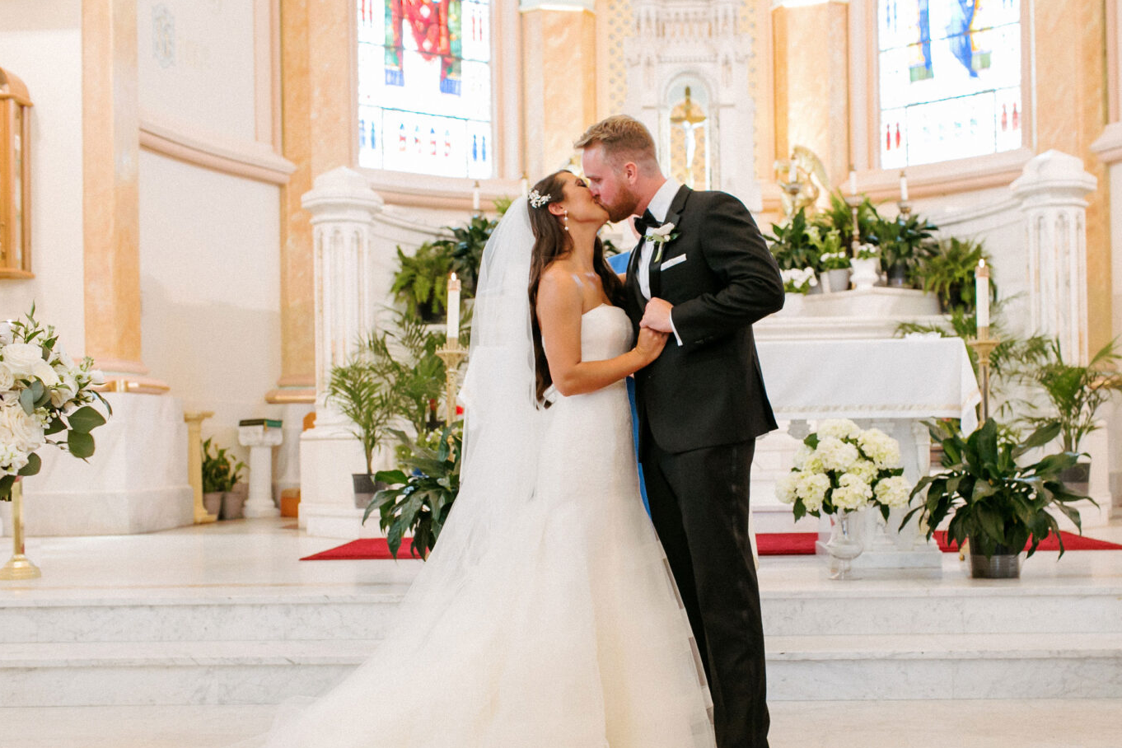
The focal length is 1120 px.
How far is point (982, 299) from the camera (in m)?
5.63
